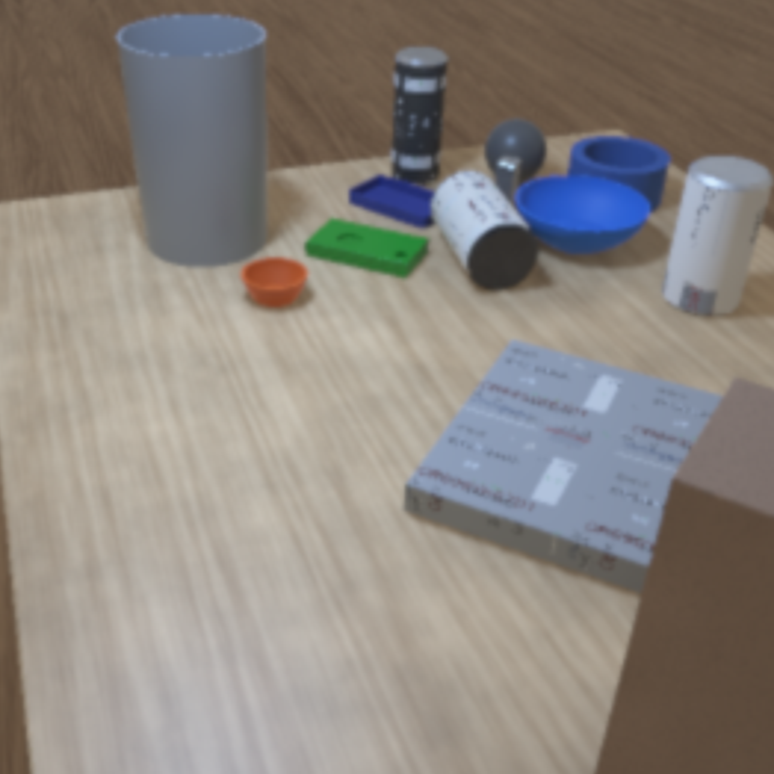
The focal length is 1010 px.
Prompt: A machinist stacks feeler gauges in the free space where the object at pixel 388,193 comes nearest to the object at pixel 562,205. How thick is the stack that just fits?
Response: 2.8 inches

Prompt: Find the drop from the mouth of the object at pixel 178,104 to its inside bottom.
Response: 7.3 inches

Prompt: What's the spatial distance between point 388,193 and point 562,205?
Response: 7.2 inches

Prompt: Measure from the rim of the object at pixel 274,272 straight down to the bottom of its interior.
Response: 0.8 inches

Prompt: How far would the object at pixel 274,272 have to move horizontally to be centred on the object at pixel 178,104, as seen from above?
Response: 5.2 inches

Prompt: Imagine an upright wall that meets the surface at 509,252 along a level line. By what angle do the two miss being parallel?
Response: 0 degrees

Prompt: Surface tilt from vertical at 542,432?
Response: 90 degrees

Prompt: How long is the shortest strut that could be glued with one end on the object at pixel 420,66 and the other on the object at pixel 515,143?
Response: 1.8 inches

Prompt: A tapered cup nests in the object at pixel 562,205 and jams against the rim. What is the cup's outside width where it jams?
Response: 4.8 inches

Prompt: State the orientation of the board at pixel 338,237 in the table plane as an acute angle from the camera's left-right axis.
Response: 23 degrees

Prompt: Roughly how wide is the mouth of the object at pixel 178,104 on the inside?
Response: 4.8 inches

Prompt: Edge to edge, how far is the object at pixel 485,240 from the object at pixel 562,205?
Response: 0.4 inches

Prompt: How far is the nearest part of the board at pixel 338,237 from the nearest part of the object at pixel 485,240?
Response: 0.5 inches

